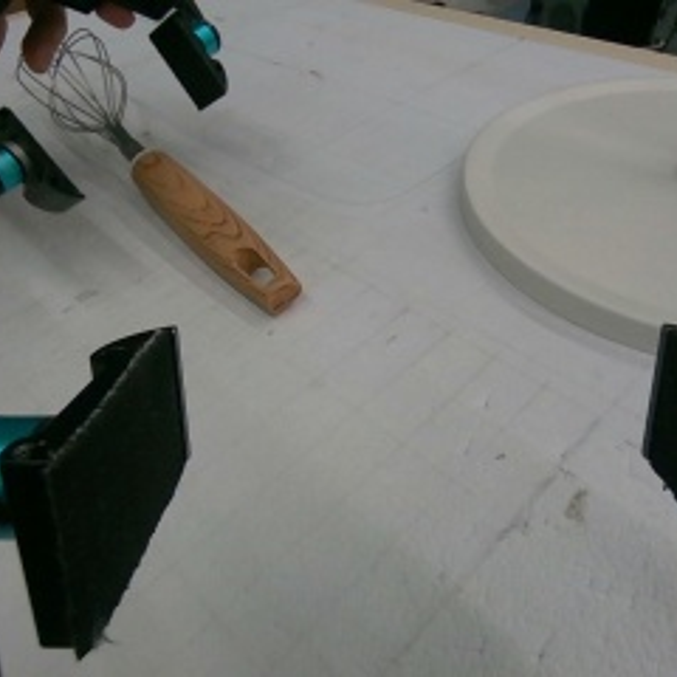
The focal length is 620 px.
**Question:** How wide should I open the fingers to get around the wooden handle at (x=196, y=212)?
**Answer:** 0.9 inches.

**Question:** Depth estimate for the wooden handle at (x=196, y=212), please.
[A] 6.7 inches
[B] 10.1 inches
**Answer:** B

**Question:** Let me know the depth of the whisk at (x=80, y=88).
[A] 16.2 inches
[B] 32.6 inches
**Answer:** A

